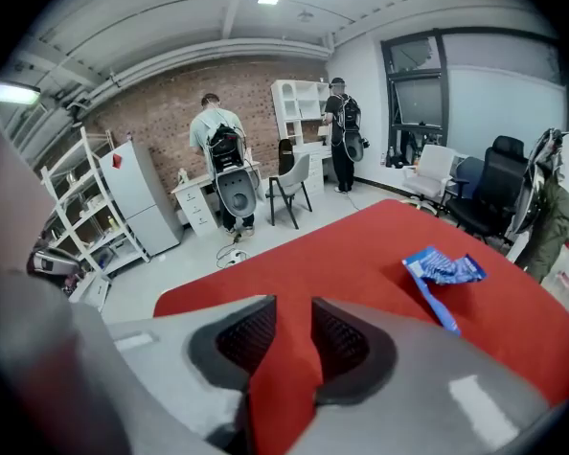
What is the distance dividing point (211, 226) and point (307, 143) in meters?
2.25

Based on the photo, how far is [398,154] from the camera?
1897mm

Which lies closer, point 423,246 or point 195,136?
point 423,246

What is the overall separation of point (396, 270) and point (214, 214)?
2.39 m

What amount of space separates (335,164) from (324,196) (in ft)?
1.81

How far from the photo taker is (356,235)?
0.859ft

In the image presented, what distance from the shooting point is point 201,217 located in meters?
1.88

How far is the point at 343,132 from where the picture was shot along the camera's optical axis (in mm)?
1662

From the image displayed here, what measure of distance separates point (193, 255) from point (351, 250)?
188.5 centimetres

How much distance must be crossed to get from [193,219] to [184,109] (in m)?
1.65

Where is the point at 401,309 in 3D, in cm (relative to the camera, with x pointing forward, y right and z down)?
(13.2, 14.3, 10.3)

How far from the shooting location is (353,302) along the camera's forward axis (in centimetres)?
16.1

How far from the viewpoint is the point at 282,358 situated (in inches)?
4.91

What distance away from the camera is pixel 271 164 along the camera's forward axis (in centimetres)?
249.4

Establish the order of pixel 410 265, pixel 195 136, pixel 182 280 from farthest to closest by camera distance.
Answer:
1. pixel 182 280
2. pixel 195 136
3. pixel 410 265

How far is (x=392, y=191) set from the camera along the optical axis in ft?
6.71

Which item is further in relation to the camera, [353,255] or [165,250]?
[165,250]

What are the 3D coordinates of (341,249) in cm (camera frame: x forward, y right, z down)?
(24.1, 10.0, 3.9)

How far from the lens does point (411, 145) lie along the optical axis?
165.3 centimetres

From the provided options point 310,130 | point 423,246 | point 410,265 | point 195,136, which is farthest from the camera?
point 310,130

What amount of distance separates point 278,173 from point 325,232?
2.56 meters

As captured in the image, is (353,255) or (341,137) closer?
(353,255)

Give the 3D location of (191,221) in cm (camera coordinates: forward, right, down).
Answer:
(183.0, -129.7, -7.7)
